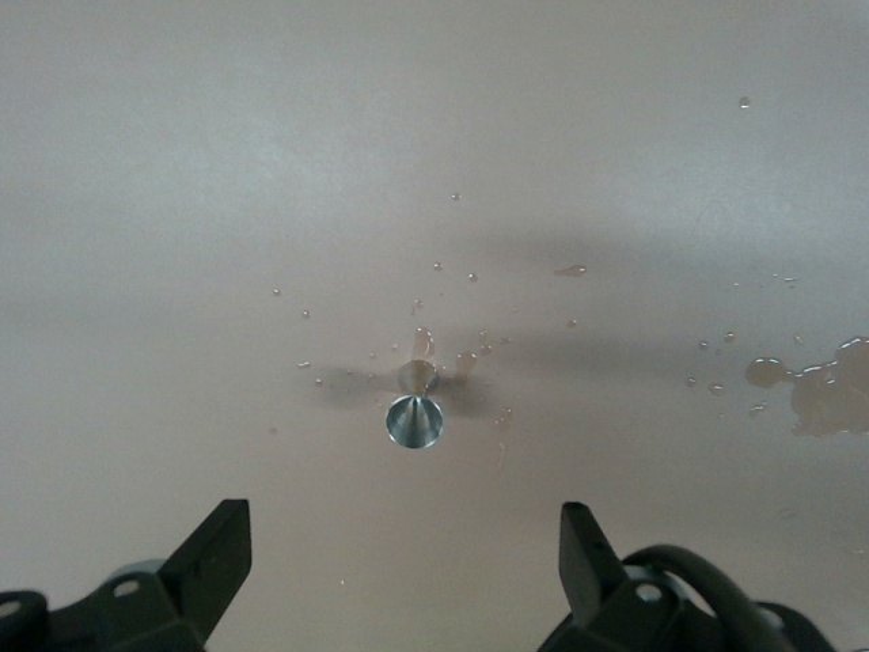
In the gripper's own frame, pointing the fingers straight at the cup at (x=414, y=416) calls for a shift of 1.0 cm left and 3.3 cm down.
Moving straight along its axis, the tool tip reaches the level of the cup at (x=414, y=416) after 27.7 cm.
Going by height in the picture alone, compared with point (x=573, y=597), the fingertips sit higher.
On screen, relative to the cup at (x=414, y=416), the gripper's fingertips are lower.
